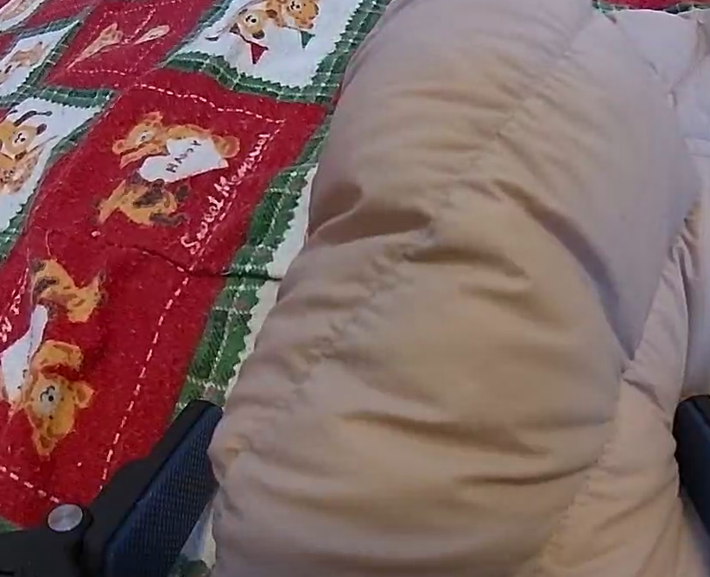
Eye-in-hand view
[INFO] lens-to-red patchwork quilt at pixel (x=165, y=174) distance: 16.7 cm.
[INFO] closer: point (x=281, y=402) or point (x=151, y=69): Point (x=281, y=402).
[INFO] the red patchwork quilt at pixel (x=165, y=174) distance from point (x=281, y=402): 12.3 cm.
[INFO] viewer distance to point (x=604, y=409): 7.1 cm.
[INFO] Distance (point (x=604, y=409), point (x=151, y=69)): 21.2 cm.
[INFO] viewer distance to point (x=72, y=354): 12.9 cm.
